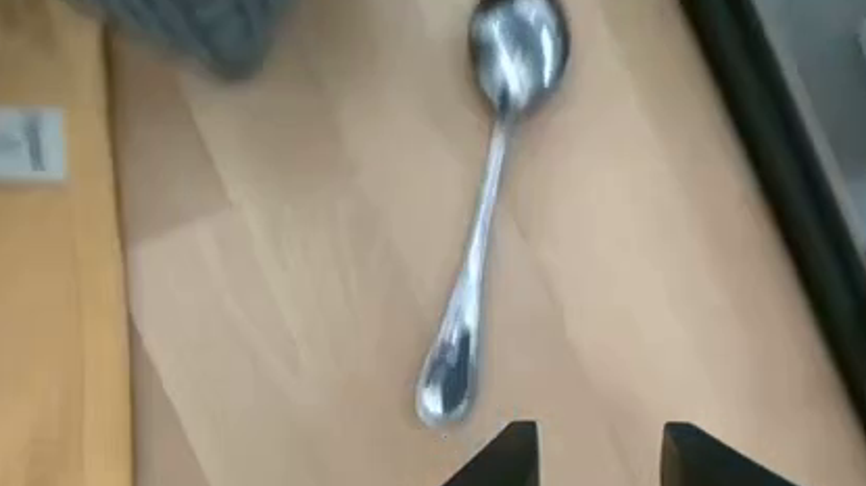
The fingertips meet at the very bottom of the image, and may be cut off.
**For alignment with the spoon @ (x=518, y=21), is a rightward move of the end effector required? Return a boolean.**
false

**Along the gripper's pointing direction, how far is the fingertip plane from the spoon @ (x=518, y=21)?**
19.0 cm

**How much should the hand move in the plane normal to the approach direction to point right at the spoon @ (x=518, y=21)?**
left: 1.4 cm / up: 8.0 cm

